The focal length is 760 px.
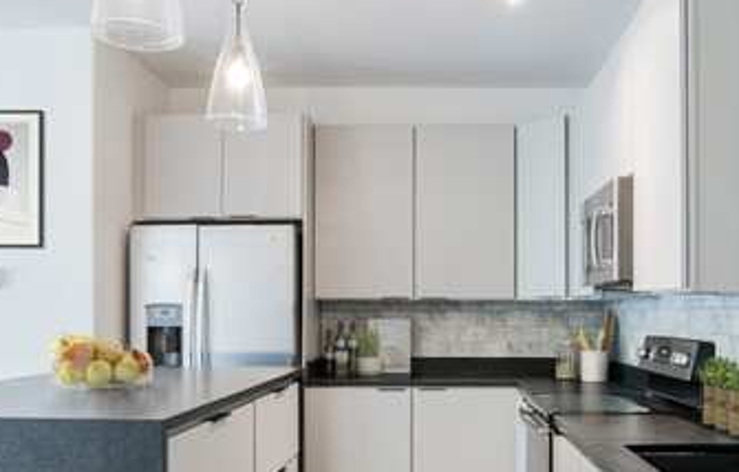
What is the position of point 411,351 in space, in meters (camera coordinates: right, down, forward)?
(0.26, 0.70, 4.51)

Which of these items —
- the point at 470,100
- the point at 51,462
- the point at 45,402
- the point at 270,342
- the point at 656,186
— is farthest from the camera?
the point at 470,100

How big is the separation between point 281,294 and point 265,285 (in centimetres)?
9

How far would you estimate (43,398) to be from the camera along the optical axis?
2025 mm

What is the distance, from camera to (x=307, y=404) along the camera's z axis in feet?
13.3

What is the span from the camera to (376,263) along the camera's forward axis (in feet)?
14.3

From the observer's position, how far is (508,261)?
428 cm

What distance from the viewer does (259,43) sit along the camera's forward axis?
3.93m

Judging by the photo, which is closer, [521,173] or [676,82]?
[676,82]

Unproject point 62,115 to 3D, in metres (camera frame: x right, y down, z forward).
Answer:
(-1.45, -0.56, 3.80)

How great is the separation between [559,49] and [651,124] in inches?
65.6

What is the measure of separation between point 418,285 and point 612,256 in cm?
179

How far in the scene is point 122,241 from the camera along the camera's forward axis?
4043mm

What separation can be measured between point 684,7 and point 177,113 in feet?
10.7

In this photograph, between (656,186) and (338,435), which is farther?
(338,435)

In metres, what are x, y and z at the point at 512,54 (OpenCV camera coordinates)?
(0.75, -0.93, 4.00)

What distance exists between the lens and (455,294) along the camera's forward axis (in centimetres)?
430

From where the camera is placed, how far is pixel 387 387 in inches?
159

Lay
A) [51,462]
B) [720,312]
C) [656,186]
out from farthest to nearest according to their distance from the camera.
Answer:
[720,312]
[656,186]
[51,462]

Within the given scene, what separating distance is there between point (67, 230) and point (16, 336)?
573 mm

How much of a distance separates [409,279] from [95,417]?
9.23ft

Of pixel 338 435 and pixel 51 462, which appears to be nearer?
pixel 51 462

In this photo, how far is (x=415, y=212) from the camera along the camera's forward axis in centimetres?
436
